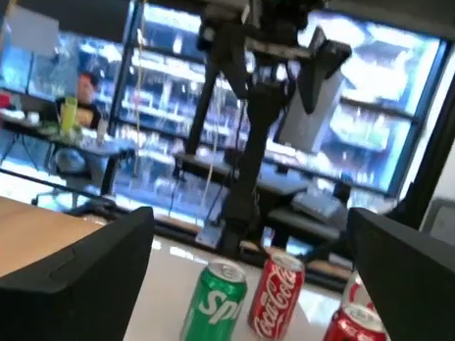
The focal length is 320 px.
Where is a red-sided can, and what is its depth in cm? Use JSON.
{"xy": [275, 300], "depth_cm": 47.1}
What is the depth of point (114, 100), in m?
3.50
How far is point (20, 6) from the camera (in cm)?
322.6
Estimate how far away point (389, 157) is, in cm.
334.0
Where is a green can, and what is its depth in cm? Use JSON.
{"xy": [221, 291], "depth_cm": 38.0}
